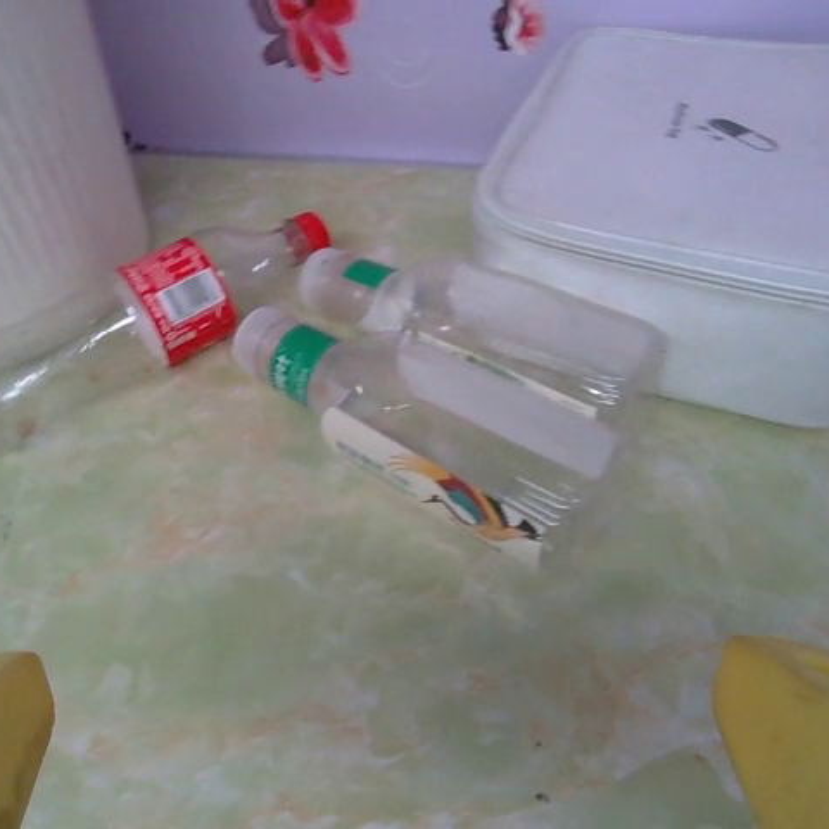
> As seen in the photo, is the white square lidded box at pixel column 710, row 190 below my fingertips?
nope
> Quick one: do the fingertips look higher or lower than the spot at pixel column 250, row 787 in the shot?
higher
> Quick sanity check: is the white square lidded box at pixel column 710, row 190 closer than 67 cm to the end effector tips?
yep
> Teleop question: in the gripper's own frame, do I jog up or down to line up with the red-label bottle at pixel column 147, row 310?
down
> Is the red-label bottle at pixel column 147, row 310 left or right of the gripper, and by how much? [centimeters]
12.1 to the left
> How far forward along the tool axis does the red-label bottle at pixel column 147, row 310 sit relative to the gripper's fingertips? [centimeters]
28.5
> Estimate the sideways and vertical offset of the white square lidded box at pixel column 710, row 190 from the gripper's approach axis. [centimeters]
16.9 to the right / 3.5 up
